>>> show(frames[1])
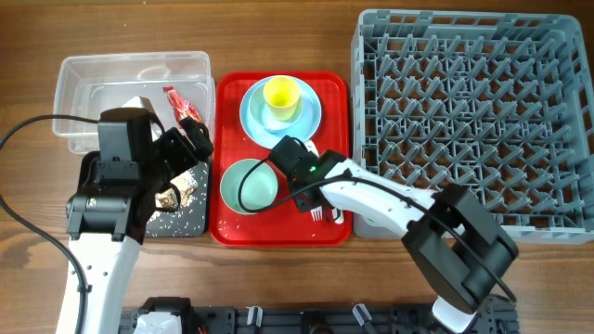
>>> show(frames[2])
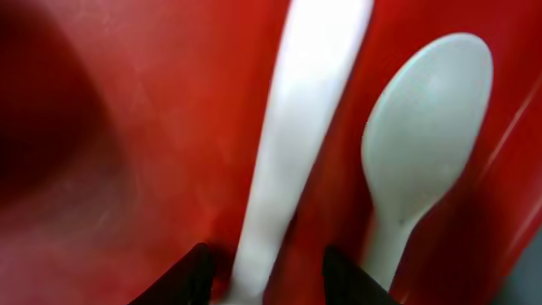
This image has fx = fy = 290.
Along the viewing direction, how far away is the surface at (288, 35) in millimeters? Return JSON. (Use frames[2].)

{"value_mm": 80}

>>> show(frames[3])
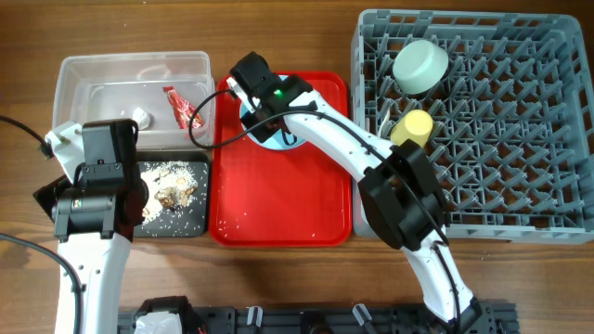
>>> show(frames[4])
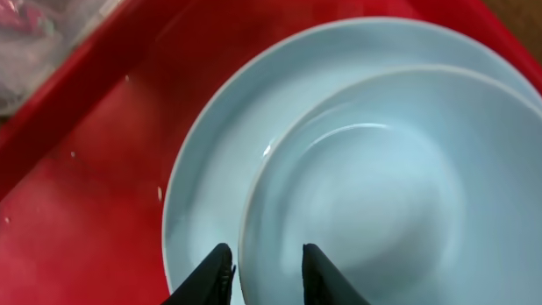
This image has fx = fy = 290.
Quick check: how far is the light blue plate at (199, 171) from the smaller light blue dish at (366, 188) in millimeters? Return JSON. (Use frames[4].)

{"value_mm": 74}

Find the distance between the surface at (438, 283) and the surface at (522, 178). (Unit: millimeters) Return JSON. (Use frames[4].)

{"value_mm": 55}

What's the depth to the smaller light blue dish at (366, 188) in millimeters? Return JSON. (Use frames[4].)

{"value_mm": 127}

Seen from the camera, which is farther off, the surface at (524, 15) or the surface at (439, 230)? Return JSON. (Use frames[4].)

{"value": "surface at (524, 15)"}

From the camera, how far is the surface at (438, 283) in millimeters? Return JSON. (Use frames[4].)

{"value_mm": 125}

